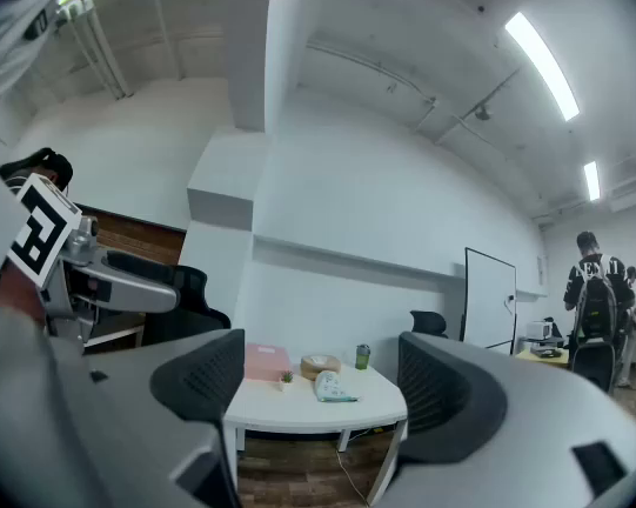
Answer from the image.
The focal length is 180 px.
Operator: What's the depth of the point at (453, 306) in this frame?
Robot: About 1.455 meters.
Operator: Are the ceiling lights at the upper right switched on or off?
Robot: Switched on
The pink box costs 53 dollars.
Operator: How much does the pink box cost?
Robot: 53 dollars
Operator: does the spot located at (332, 388) sit closer to the lens than the point at (225, 166) does
Yes or no?
Robot: yes
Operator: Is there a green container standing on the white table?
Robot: Yes
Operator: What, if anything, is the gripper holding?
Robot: Nothing
Operator: How far is it from the spot located at (332, 388) over to the point at (256, 276)?
Robot: Just about 0.786 meters.
